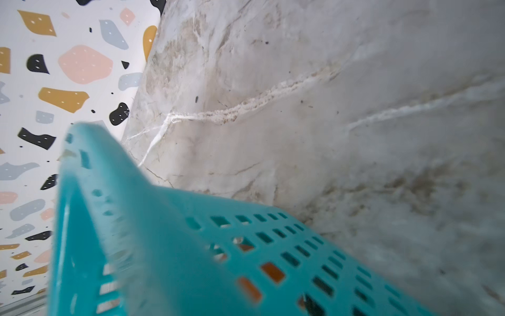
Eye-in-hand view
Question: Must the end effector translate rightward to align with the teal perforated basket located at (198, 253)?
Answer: No

